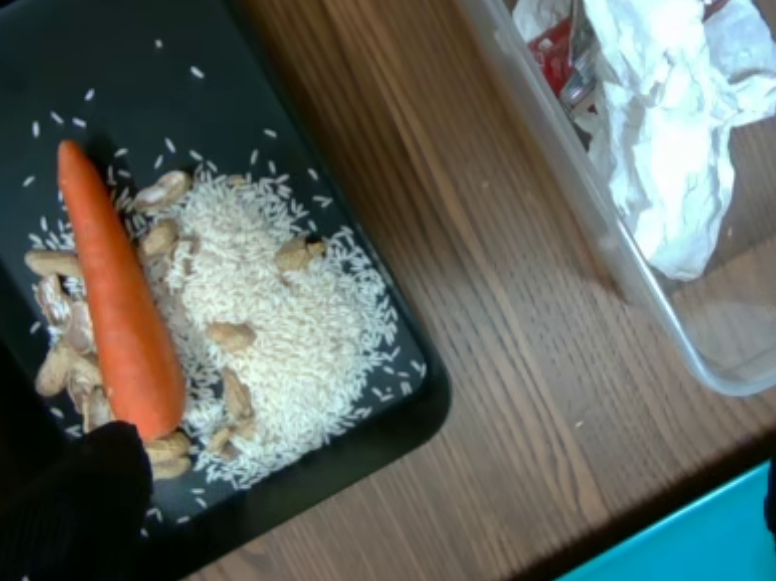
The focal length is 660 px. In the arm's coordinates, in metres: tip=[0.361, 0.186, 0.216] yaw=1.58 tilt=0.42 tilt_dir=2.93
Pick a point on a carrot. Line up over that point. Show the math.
Carrot: pixel (133, 344)
Where the gripper would land: (414, 280)
Error right in the image ≈ -0.121 m
Error up in the image ≈ -0.026 m
Image right, in the arm's axes = (cos(yaw), sin(yaw)) = (cos(1.58), sin(1.58)) = (-0.009, 1.000)
Image up, in the arm's axes = (-sin(yaw), cos(yaw)) = (-1.000, -0.009)
Move = error right × image right + error up × image up = -0.121 × (-0.009, 1.000) + (-0.026) × (-1.000, -0.009) = (0.027, -0.121) m
Target = tip + move = (0.361, 0.186) + (0.027, -0.121) = (0.388, 0.065) m
Length of the move = √(0.027² + (-0.121)²) = 0.124 m
Lined up before moving (within 0.02 m)? 0.124 ≥ 0.02, so no
